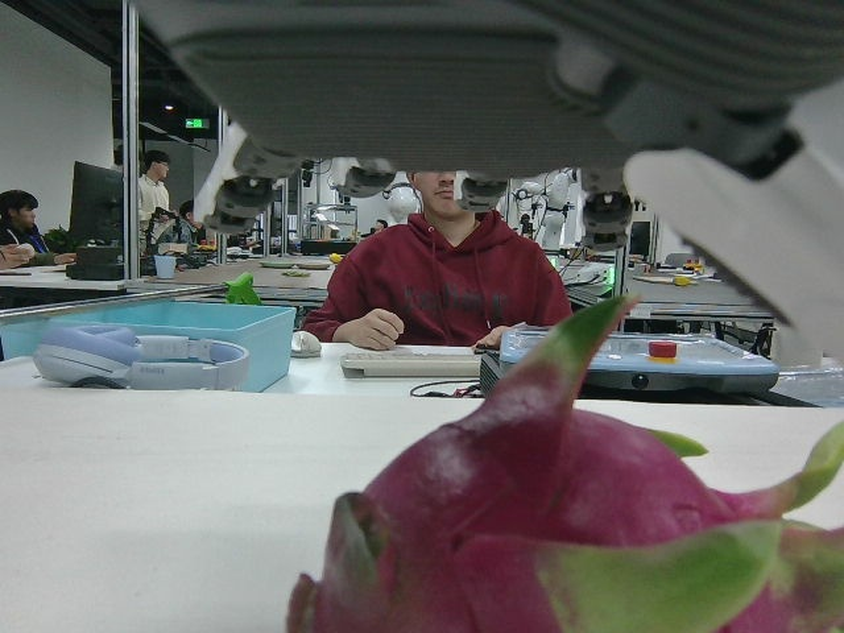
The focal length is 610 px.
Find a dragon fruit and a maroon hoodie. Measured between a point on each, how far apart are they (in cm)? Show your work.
Dragon fruit: pixel (541, 514), depth ≈ 13.4 cm
Maroon hoodie: pixel (450, 293), depth ≈ 140.1 cm
Gap across the image ≈ 9.8 cm
Depth gap = 140.1 − 13.4 = 126.7 cm
Total distance = √(gap across the image² + depth gap²) = √(9.8² + 126.7²) = 127.1 cm
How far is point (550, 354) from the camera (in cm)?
16.3
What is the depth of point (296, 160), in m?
0.16
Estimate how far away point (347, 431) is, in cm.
44.8
